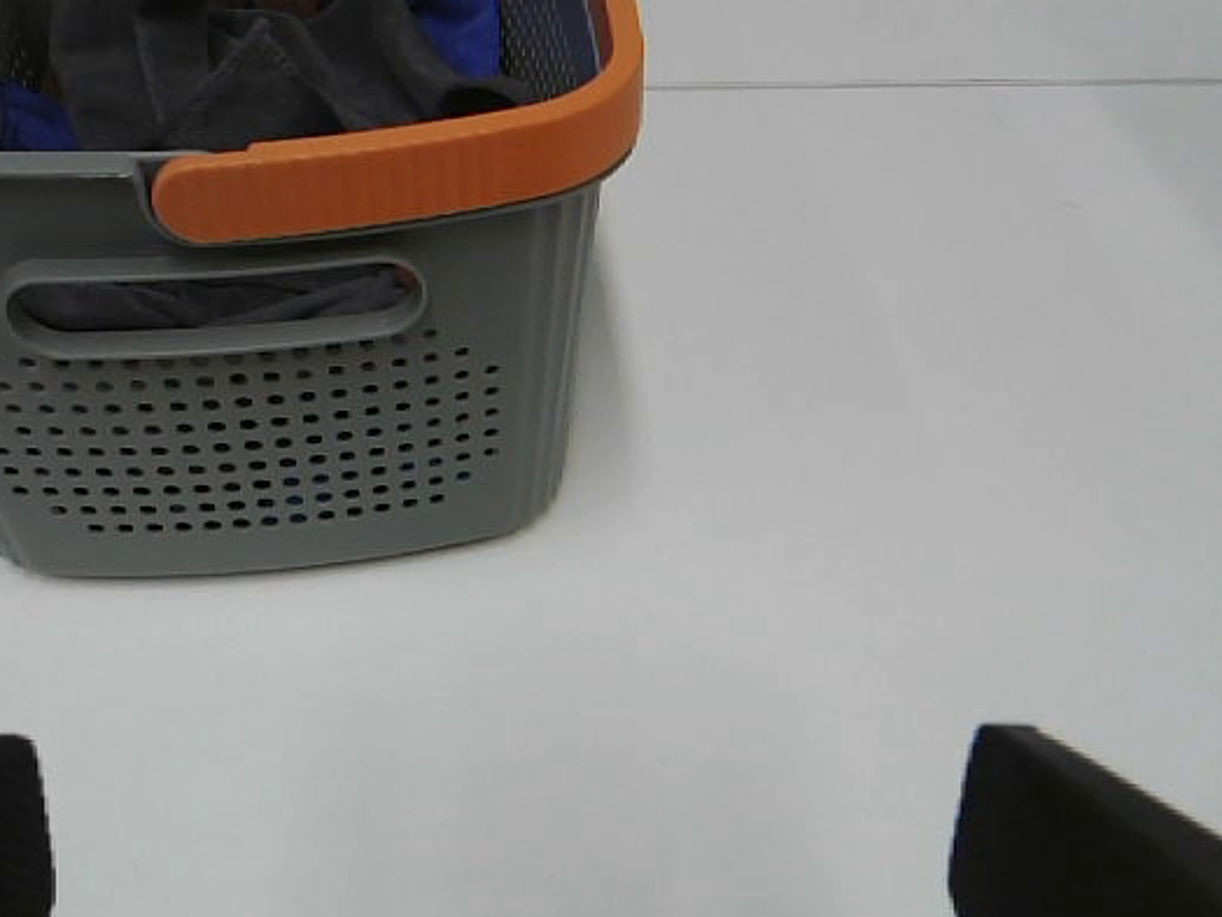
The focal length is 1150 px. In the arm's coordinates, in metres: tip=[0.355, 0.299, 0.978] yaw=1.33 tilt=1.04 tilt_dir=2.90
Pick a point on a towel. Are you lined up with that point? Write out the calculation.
Towel: at (239, 82)
Where the gripper would land if it went straight down: below the picture
Gap right in the picture ≈ -0.100 m
Gap up in the picture ≈ 0.370 m
Picture right, in the arm's axes = (cos(yaw), sin(yaw)) = (cos(1.33), sin(1.33)) = (0.238, 0.971)
Picture up, in the arm's axes = (-sin(yaw), cos(yaw)) = (-0.971, 0.238)
Move = gap right × picture right + gap up × picture up = -0.100 × (0.238, 0.971) + 0.370 × (-0.971, 0.238) = (-0.383, -0.009) m
New position = tip + move = (0.355, 0.299) + (-0.383, -0.009) = (-0.028, 0.290) m
Distance to move = √((-0.383)² + (-0.009)²) = 0.383 m
Lined up (within 0.02 m)? 0.383 ≥ 0.02, so no
